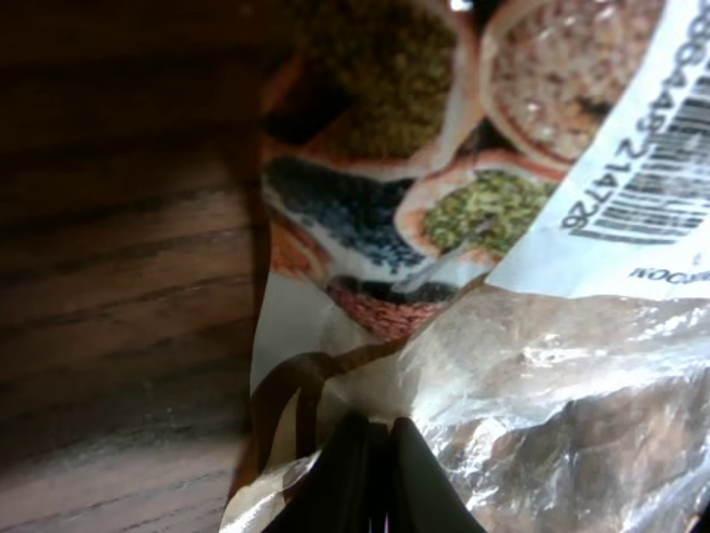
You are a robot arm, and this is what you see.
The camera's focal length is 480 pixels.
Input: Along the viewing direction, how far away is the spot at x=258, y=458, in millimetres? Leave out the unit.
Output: 87
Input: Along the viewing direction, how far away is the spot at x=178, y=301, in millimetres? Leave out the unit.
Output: 65
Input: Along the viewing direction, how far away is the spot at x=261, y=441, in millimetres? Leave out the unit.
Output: 85
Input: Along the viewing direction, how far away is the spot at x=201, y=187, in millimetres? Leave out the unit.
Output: 59
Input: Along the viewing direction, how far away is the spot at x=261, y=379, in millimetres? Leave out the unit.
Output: 78
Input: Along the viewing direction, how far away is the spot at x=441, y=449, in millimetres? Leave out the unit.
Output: 105
